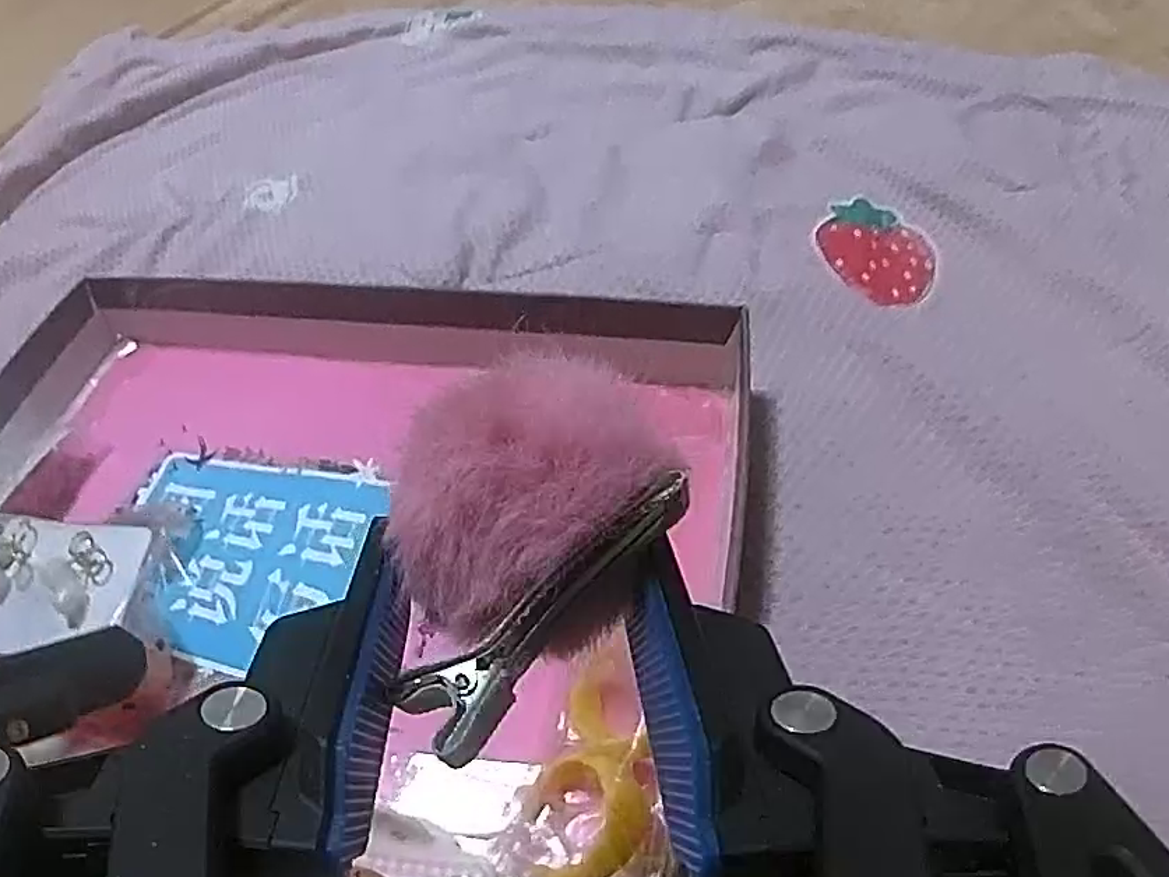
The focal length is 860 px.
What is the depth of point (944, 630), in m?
0.222
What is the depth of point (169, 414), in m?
0.350
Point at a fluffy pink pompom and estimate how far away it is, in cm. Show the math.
Pixel: (511, 467)
Edge pixels: (401, 564), (623, 378)
Size in pixels = sqrt((623 - 401)**2 + (564 - 378)**2) = 290 px
True size ~ 3.7 cm
Depth = focal length * true size / size in pixels = 860 * 3.7 / 290 = 11.0 cm
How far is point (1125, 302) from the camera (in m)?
0.304
